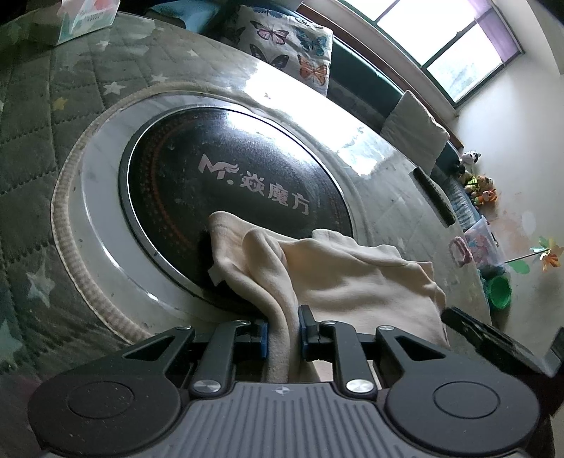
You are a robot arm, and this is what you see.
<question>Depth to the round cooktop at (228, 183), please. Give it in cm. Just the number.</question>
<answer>21.7</answer>
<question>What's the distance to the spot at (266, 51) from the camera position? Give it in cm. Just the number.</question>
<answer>106.7</answer>
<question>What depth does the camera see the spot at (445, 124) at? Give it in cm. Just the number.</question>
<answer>214.9</answer>
